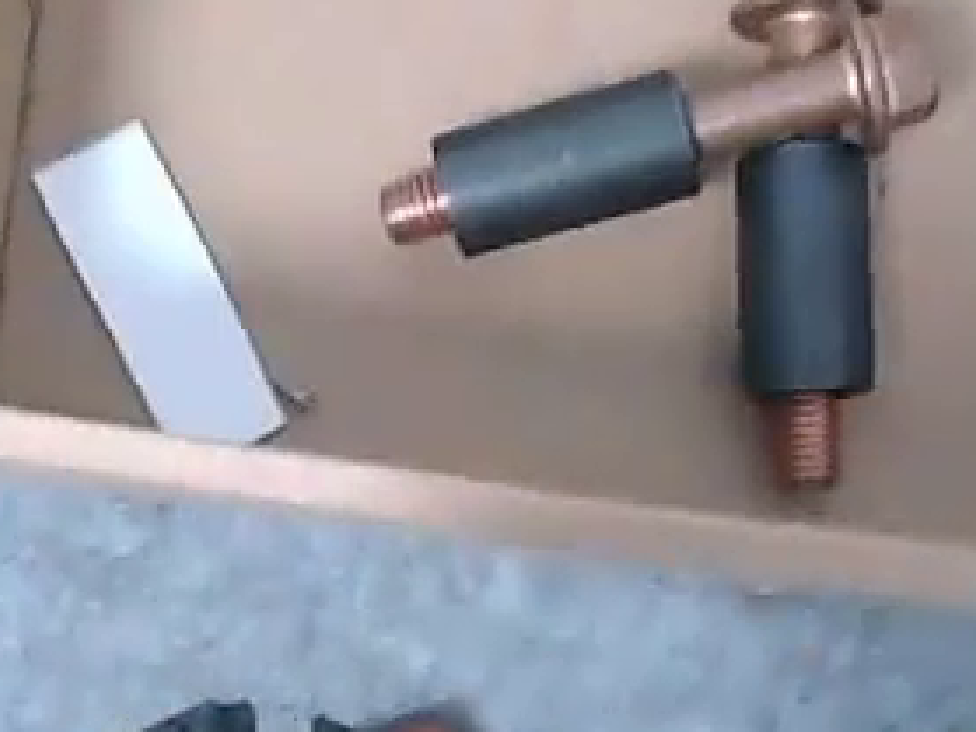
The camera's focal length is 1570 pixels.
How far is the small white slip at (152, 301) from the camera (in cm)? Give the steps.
True size ≈ 1.9 cm
Edges: (106, 325), (218, 269)
Size in pixels = √((218 - 106)² + (325 - 269)²) = 125 px
Distance = focal length × true size / size in pixels = 1570 × 1.9 / 125 = 23.9 cm
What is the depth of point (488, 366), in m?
0.232
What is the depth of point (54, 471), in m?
0.167
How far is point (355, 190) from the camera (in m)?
0.233
